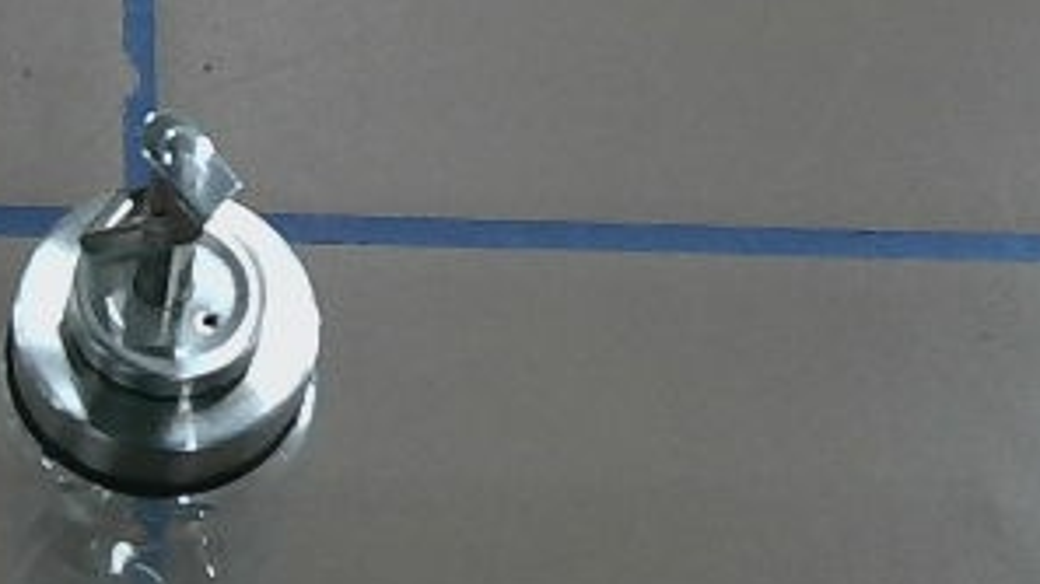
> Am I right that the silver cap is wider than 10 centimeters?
No
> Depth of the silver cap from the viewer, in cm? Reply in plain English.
The distance between the lens and the silver cap is 26.3 centimeters.
